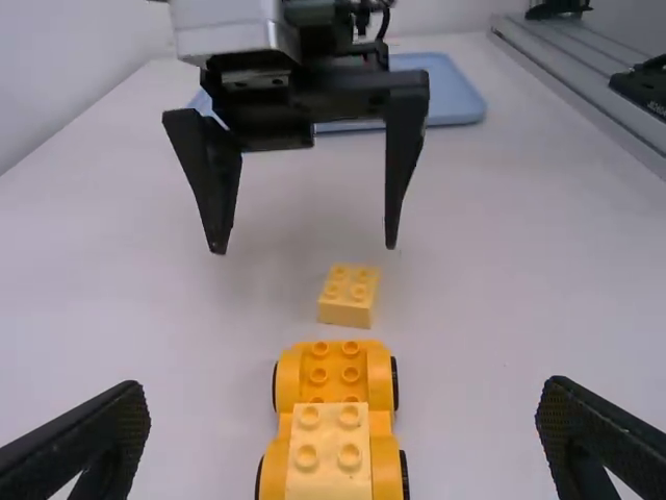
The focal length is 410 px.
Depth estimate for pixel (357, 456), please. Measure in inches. 6.0
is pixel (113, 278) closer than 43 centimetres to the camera Yep
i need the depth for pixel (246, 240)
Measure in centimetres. 33.0
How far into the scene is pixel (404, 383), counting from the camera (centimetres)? 22.0
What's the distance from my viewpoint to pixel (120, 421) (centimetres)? 8.4
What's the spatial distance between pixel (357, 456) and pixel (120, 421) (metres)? 0.095
